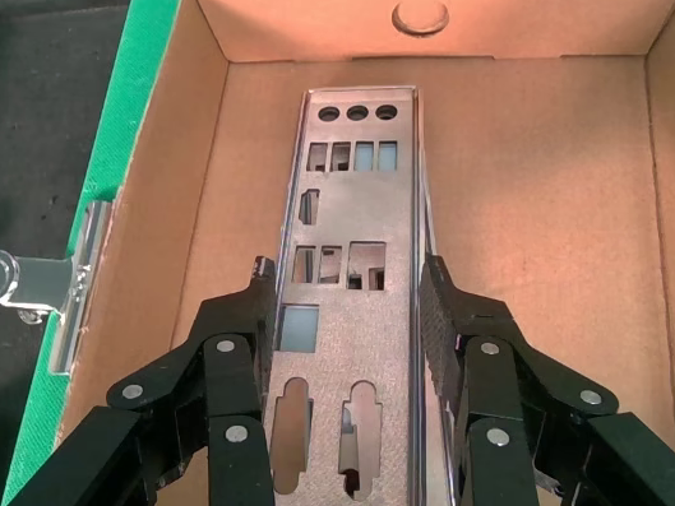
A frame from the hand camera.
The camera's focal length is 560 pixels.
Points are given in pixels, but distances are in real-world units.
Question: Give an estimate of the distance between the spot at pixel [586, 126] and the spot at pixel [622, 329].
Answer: 9.8 centimetres

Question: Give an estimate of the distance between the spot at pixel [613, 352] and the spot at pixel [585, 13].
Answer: 15.1 centimetres

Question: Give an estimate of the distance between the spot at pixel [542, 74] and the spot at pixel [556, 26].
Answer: 2.4 centimetres

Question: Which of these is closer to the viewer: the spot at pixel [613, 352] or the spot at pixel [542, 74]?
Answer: the spot at pixel [613, 352]

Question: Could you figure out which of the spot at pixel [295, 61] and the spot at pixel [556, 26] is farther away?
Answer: the spot at pixel [295, 61]

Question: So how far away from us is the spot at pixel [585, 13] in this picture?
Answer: 25.5 centimetres

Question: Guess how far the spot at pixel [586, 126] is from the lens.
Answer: 26.8 centimetres

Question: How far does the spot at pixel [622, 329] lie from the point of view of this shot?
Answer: 23.4 centimetres

